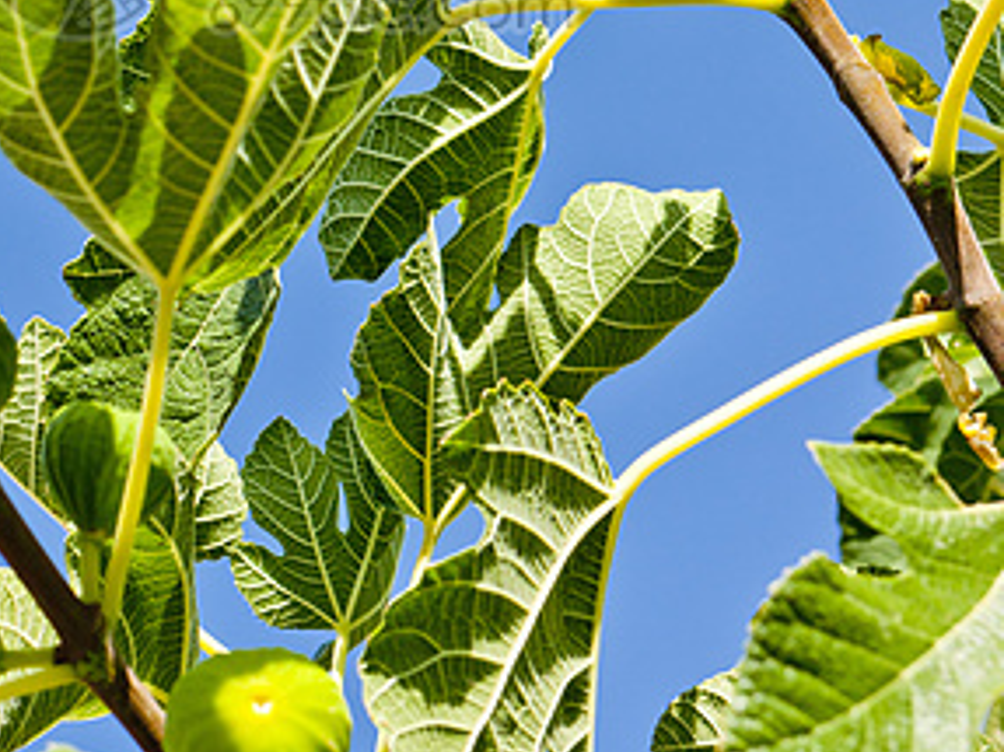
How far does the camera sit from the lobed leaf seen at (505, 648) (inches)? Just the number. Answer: 27.0
